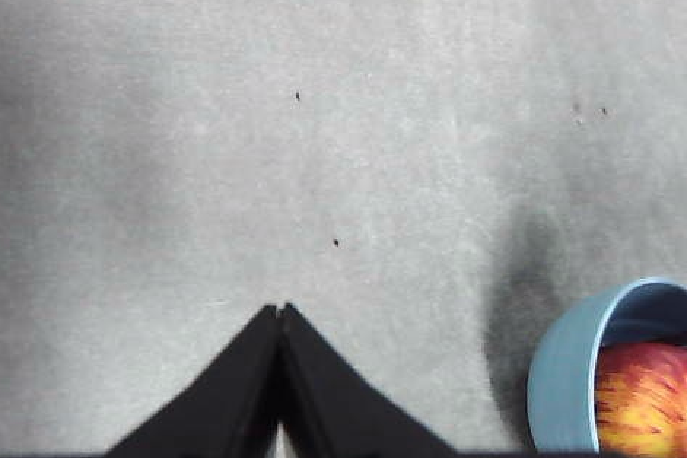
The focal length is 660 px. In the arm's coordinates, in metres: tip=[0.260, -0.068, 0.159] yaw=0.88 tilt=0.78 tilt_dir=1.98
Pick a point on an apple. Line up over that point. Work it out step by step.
Apple: pixel (661, 412)
Where the gripper would land: (119, 384)
Gap right in the image: about 0.209 m
Gap up in the image: about -0.010 m
Image right, in the arm's axes = (cos(yaw), sin(yaw)) = (cos(0.88), sin(0.88)) = (0.637, 0.771)
Image up, in the arm's axes = (-sin(yaw), cos(yaw)) = (-0.771, 0.637)
Move = gap right * image right + gap up * image up = 0.209 * (0.637, 0.771) + (-0.010) * (-0.771, 0.637) = (0.141, 0.155) m
Goal = tip + move = (0.260, -0.068) + (0.141, 0.155) = (0.401, 0.087) m
Length of the move = sqrt(0.141^2 + 0.155^2) = 0.210 m
Lined up already (within 0.02 m)? 0.210 >= 0.02, so no
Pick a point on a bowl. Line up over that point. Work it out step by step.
Bowl: pixel (562, 374)
Where the gripper would land: (119, 384)
Gap right in the image: about 0.179 m
Gap up in the image: about 0.005 m
Image right, in the arm's axes = (cos(yaw), sin(yaw)) = (cos(0.88), sin(0.88)) = (0.637, 0.771)
Image up, in the arm's axes = (-sin(yaw), cos(yaw)) = (-0.771, 0.637)
Move = gap right * image right + gap up * image up = 0.179 * (0.637, 0.771) + 0.005 * (-0.771, 0.637) = (0.110, 0.141) m
Goal = tip + move = (0.260, -0.068) + (0.110, 0.141) = (0.370, 0.073) m
Length of the move = sqrt(0.110^2 + 0.141^2) = 0.179 m
Lined up already (within 0.02 m)? 0.179 >= 0.02, so no
